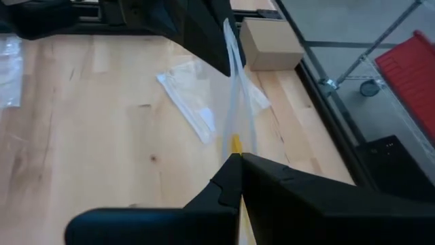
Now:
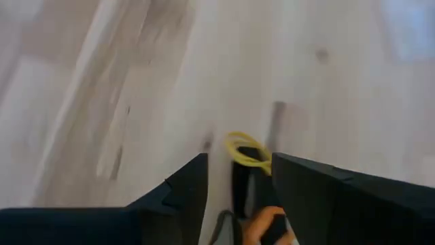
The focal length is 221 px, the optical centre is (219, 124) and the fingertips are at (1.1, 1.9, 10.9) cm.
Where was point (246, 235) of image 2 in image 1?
out of view
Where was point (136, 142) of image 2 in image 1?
out of view
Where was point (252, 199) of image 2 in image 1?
out of view
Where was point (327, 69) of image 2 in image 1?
[161, 165]
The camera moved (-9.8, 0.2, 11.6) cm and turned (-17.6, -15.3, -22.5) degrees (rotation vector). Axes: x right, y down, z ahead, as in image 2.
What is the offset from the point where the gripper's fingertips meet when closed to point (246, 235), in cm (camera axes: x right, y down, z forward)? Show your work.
Same point in image 1: out of view, so can't triangulate
Depth: about 16.8 cm
Right of the camera = (x - centre x) * depth / focal length = (246 - 219) * 16.8 / 221 = 2.1 cm
Down from the camera = (y - centre y) * depth / focal length = (235 - 124) * 16.8 / 221 = 8.4 cm
Offset = (right, down, depth) - fingertips = (2.1, 8.4, 16.8) - (1.1, 1.9, 10.9) = (1.0, 6.5, 5.9) cm
Would the fingertips close on that exact spot? no
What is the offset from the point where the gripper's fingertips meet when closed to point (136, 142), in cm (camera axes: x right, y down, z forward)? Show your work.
Same point in image 1: out of view, so can't triangulate
Depth: about 18.3 cm
Right of the camera = (x - centre x) * depth / focal length = (136 - 219) * 18.3 / 221 = -6.9 cm
Down from the camera = (y - centre y) * depth / focal length = (142 - 124) * 18.3 / 221 = 1.5 cm
Offset = (right, down, depth) - fingertips = (-6.9, 1.5, 18.3) - (1.1, 1.9, 10.9) = (-8.0, -0.4, 7.4) cm
Would the fingertips close on that exact spot? no
